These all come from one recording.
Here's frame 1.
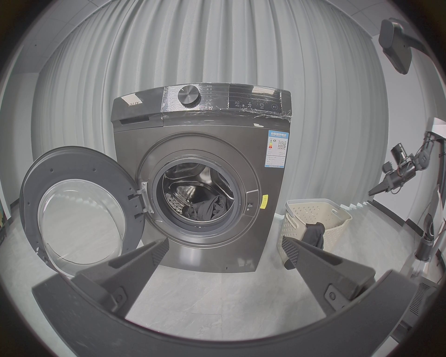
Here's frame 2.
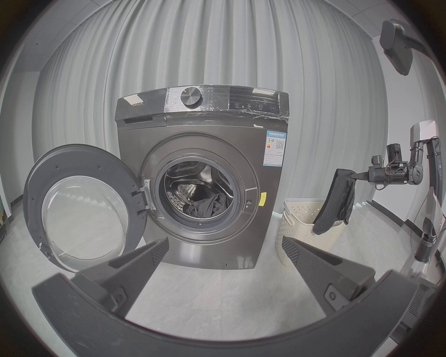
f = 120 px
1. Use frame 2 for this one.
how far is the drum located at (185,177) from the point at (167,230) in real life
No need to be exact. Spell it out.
Three hundred thirty-four millimetres
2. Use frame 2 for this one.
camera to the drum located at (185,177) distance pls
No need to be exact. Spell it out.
Seven hundred twenty-one millimetres
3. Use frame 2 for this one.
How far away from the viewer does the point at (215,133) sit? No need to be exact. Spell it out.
Three hundred forty-five millimetres
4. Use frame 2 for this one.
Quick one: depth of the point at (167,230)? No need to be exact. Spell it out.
Four hundred ninety-one millimetres
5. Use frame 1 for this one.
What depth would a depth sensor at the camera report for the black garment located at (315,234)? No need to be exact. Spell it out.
Four hundred twenty-two millimetres
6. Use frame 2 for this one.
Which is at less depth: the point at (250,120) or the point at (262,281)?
The point at (250,120)
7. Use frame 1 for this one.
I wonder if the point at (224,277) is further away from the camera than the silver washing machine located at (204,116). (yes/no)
Yes
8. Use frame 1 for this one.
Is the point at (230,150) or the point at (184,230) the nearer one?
The point at (230,150)
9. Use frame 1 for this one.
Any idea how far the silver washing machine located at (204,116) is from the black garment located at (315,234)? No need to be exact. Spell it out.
Six hundred twenty-nine millimetres
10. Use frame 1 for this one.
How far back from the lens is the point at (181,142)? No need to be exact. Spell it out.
Three hundred forty-eight millimetres
